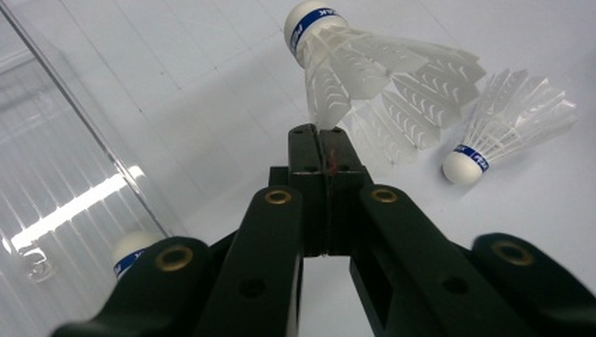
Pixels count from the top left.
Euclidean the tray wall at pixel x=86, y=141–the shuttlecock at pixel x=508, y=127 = 275 mm
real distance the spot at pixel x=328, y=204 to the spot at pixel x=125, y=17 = 221 mm
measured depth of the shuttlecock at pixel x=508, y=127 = 200 mm
